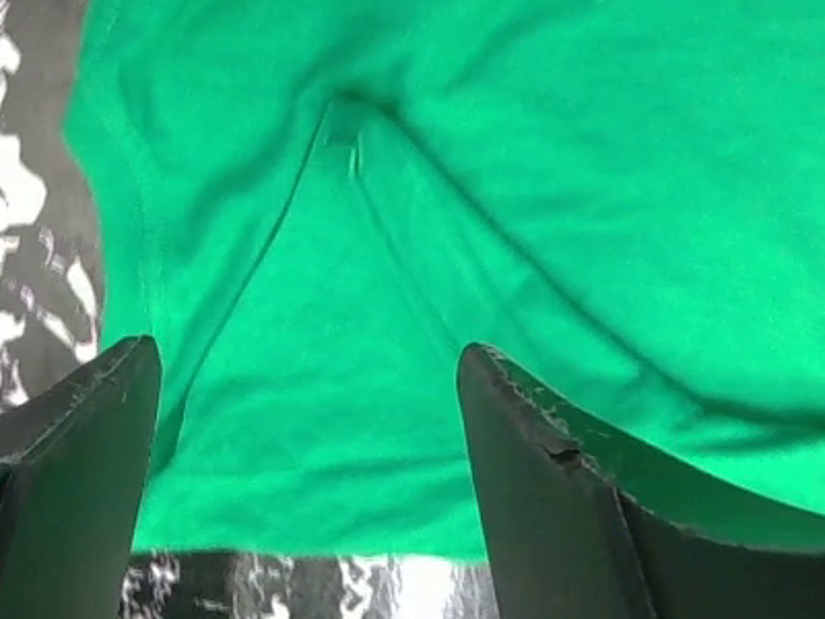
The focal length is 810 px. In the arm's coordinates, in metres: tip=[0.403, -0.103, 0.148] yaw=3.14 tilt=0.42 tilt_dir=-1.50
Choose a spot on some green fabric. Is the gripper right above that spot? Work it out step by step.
Green fabric: at (566, 60)
Going straight down, the gripper lands at: (326, 146)
Gap right in the image ≈ 0.073 m
Gap up in the image ≈ 0.030 m
Image right, in the arm's axes = (cos(yaw), sin(yaw)) = (cos(3.14), sin(3.14)) = (-1.000, 0.002)
Image up, in the arm's axes = (-sin(yaw), cos(yaw)) = (-0.002, -1.000)
Move = gap right × image right + gap up × image up = 0.073 × (-1.000, 0.002) + 0.030 × (-0.002, -1.000) = (-0.073, -0.030) m
Goal = tip + move = (0.403, -0.103) + (-0.073, -0.030) = (0.330, -0.133) m
Length of the move = √((-0.073)² + (-0.030)²) = 0.079 m
Lined up (within 0.02 m)? 0.079 ≥ 0.02, so no
